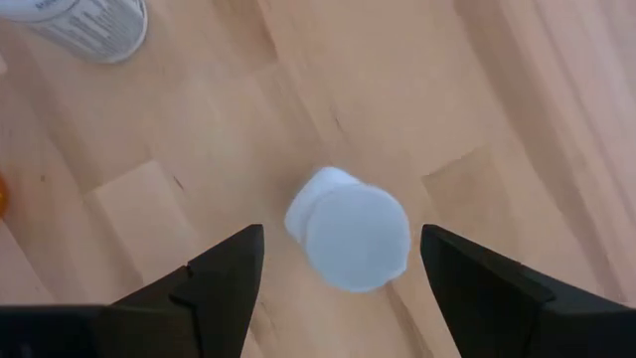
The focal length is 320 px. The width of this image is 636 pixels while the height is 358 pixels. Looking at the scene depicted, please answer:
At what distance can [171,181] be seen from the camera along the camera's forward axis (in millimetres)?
191

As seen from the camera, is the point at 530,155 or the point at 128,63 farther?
the point at 530,155

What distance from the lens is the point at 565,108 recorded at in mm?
209

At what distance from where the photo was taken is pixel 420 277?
20.8 centimetres

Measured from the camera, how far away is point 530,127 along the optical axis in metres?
0.21

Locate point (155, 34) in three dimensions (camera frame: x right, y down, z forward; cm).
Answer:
(-9.2, -8.4, 18.5)

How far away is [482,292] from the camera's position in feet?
0.24

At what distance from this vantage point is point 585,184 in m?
0.21

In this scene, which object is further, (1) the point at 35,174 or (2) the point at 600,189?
(2) the point at 600,189

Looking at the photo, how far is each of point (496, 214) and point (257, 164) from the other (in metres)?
0.16

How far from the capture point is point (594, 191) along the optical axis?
0.702ft

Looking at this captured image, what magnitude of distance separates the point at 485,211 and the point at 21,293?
287mm

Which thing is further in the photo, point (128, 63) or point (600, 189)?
point (600, 189)

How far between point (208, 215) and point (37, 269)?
104 millimetres

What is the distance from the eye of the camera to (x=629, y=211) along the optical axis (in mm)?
217

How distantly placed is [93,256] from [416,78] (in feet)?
0.73

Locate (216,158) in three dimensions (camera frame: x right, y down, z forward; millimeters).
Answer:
(-59, -13, 193)

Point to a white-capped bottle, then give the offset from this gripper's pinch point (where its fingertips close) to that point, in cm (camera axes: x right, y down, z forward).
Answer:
(347, 237), offset (0.0, 0.0, -0.1)
